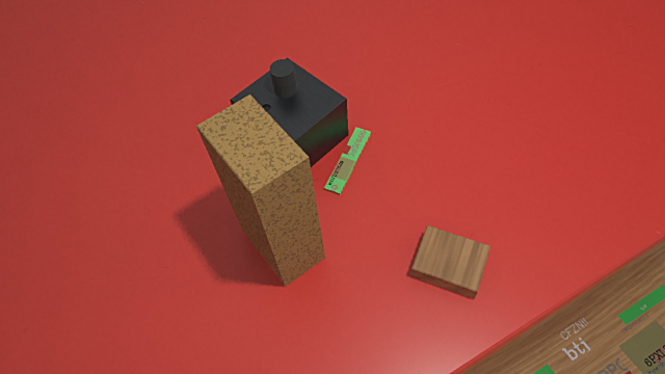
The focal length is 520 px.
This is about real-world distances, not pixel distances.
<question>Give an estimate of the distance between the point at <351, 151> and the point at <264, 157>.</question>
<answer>17.6 cm</answer>
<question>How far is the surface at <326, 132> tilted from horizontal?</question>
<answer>90 degrees</answer>
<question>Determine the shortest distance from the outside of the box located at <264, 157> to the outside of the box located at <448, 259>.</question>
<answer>6.7 cm</answer>
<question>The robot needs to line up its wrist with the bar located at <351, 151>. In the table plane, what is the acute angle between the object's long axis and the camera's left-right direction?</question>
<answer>66 degrees</answer>
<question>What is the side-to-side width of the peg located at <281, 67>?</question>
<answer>2.0 cm</answer>
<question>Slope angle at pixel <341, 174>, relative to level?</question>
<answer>1 degree</answer>
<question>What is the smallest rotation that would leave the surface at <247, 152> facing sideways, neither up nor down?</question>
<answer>90 degrees</answer>
